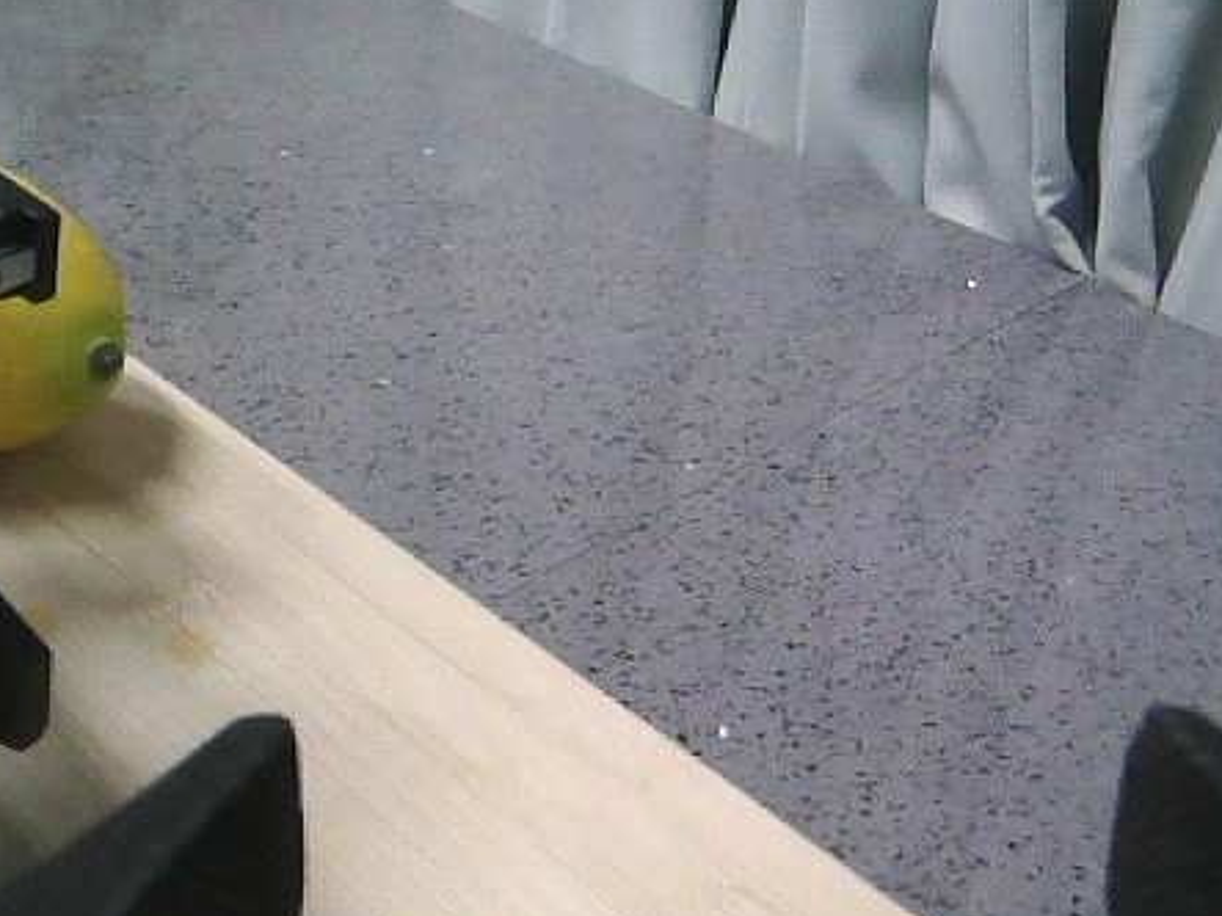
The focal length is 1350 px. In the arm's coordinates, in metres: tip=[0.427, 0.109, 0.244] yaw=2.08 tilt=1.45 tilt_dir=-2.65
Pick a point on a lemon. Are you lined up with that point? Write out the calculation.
Lemon: pixel (20, 335)
Where the gripper would land, going straight down: below the picture
Gap right in the picture: about -0.135 m
Gap up in the picture: about 0.162 m
Picture right, in the arm's axes = (cos(yaw), sin(yaw)) = (cos(2.08), sin(2.08)) = (-0.487, 0.873)
Picture up, in the arm's axes = (-sin(yaw), cos(yaw)) = (-0.873, -0.487)
Move = gap right * picture right + gap up * picture up = -0.135 * (-0.487, 0.873) + 0.162 * (-0.873, -0.487) = (-0.076, -0.197) m
Target = tip + move = (0.427, 0.109) + (-0.076, -0.197) = (0.351, -0.088) m
Distance to move = sqrt((-0.076)^2 + (-0.197)^2) = 0.211 m
Lined up (within 0.02 m)? 0.211 >= 0.02, so no
